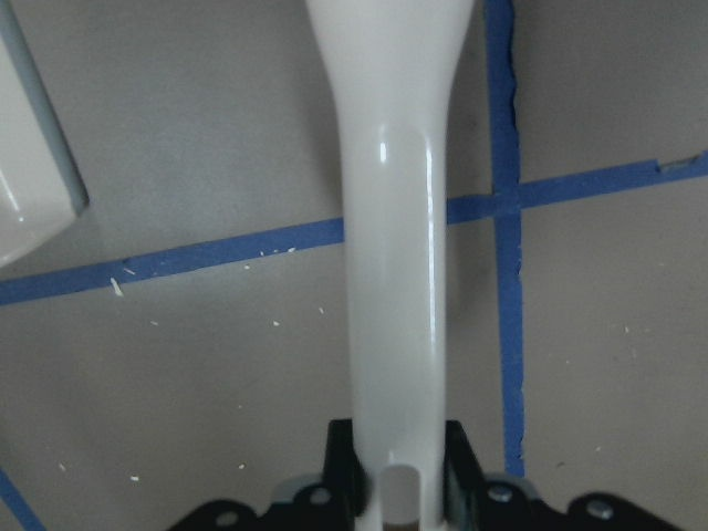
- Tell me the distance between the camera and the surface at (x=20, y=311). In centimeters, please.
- 19.8 centimetres
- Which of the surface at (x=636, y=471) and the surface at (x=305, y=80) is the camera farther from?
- the surface at (x=636, y=471)
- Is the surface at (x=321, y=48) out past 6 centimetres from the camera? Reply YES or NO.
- YES
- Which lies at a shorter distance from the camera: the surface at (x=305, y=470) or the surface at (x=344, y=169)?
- the surface at (x=344, y=169)
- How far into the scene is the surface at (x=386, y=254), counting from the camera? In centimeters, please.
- 12.1 centimetres
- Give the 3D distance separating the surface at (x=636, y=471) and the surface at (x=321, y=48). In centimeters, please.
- 25.7 centimetres
